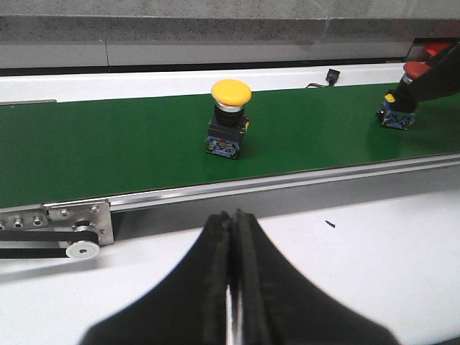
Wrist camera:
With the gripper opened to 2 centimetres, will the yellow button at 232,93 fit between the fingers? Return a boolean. false
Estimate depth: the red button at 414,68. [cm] 39.4 centimetres
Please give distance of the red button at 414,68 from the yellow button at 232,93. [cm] 22.1 centimetres
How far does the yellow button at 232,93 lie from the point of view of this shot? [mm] 316 millimetres
